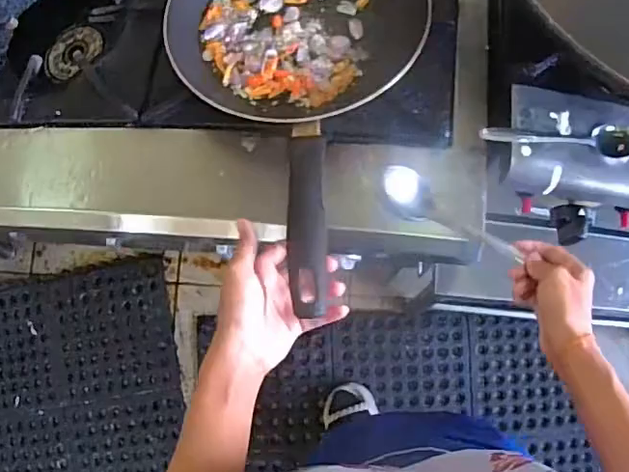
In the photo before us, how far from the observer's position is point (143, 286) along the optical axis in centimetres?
137.3

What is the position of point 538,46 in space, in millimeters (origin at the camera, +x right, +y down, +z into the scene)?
(232, -209, 586)

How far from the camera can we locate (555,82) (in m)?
0.59

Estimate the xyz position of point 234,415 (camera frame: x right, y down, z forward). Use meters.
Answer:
(-0.060, 0.126, 0.412)

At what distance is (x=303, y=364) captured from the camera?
1.33 meters

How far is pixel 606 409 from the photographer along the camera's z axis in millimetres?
395

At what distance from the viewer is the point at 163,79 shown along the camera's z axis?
0.60 meters

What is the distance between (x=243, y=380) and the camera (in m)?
0.42

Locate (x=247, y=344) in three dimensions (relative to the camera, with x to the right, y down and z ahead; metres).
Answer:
(-0.050, 0.078, 0.431)

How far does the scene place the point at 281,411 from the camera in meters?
1.30

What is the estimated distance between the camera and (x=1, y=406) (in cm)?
131.4

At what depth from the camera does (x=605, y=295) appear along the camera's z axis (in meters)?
0.84
